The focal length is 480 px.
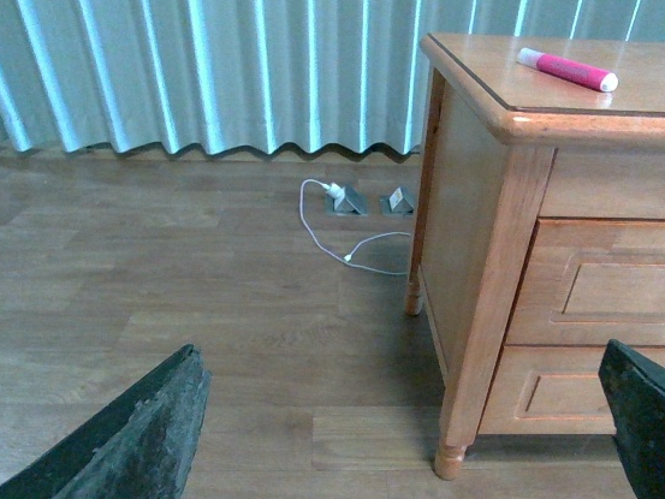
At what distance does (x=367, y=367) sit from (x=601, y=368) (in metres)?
0.762

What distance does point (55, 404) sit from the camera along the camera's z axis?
0.771m

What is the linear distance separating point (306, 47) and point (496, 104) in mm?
1227

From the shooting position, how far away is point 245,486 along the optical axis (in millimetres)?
644

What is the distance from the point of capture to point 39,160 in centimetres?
169.9

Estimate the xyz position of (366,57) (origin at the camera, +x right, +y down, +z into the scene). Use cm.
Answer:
(10.6, -59.5, 150.4)

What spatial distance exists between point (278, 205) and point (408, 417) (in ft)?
2.668

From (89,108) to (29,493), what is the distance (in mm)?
1766

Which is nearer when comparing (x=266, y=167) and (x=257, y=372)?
(x=257, y=372)

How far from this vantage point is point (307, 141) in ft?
5.421

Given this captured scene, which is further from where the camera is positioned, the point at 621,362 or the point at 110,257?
the point at 110,257

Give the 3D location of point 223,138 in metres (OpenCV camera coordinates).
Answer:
(-0.371, -0.375, 1.663)

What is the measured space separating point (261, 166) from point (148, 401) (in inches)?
63.91

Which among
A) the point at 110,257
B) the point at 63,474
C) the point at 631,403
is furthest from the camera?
the point at 110,257

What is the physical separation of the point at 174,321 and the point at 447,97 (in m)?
0.655

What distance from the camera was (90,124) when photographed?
161.9 cm

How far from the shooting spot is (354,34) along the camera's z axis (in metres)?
1.467

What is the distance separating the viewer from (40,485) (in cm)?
6.3

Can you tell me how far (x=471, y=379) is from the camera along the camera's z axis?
52.2 centimetres

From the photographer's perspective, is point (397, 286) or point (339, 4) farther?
point (339, 4)

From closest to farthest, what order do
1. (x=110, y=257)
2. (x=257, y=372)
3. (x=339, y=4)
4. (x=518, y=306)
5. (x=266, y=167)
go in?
(x=518, y=306), (x=257, y=372), (x=110, y=257), (x=339, y=4), (x=266, y=167)

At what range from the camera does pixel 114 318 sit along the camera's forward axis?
957 mm

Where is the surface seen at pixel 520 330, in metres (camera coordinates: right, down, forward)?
(0.192, 0.083, 0.481)
